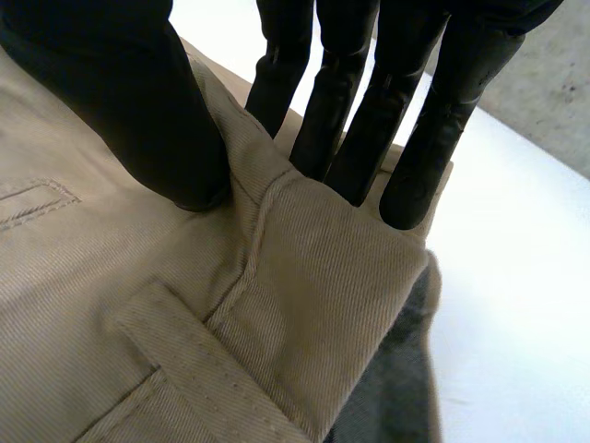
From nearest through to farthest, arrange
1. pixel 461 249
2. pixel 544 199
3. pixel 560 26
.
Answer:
pixel 461 249 → pixel 544 199 → pixel 560 26

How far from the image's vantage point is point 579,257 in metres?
0.295

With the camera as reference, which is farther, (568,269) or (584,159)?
(584,159)

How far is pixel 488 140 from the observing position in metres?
0.427

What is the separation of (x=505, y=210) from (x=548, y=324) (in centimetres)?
11.7

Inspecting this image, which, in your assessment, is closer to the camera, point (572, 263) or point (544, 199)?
point (572, 263)

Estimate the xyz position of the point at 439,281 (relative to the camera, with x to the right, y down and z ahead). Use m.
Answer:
(0.086, 0.036, 0.211)

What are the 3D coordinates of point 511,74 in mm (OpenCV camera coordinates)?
(304, -200, 498)

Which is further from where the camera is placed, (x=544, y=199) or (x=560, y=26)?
(x=560, y=26)

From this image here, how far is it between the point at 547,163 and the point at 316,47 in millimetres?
325

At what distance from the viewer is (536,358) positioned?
19.4cm

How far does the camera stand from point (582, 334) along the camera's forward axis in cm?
22.4

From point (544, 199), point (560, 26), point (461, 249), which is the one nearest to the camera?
point (461, 249)

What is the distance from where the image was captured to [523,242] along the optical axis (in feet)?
0.917

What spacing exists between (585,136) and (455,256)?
0.386 metres

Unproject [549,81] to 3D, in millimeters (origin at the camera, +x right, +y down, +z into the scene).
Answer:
(340, -180, 474)

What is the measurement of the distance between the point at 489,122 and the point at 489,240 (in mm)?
306

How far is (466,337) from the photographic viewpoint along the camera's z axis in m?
0.187

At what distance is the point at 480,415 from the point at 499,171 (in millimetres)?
282

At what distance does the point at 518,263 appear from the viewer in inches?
10.03

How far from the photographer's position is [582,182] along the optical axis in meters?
0.460

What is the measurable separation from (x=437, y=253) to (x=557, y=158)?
15.56 inches

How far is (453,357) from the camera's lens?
0.175 m
